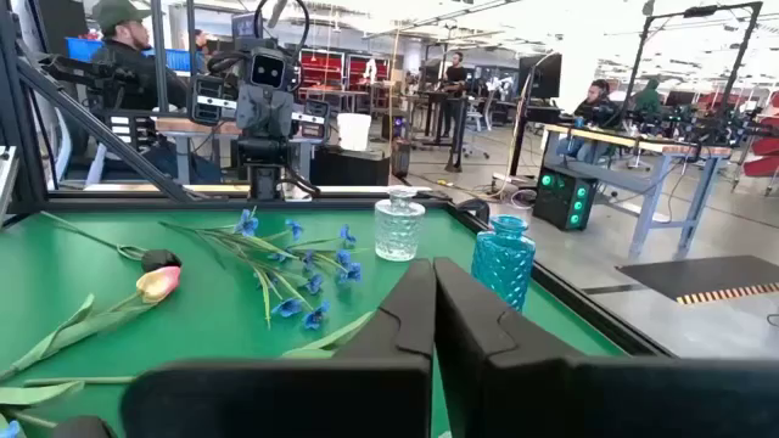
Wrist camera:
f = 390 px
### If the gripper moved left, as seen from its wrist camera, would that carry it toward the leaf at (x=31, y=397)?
Yes.

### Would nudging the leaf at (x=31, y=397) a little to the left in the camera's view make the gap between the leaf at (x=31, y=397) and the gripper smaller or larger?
Larger.

